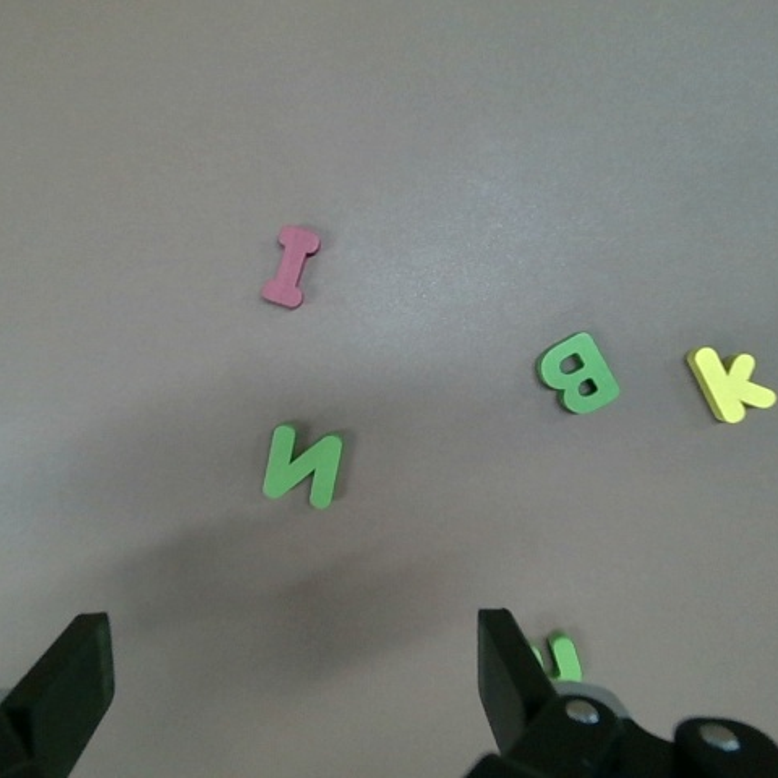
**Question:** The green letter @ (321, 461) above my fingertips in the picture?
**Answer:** yes

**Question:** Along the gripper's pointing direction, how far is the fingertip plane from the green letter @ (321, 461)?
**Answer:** 10.1 cm

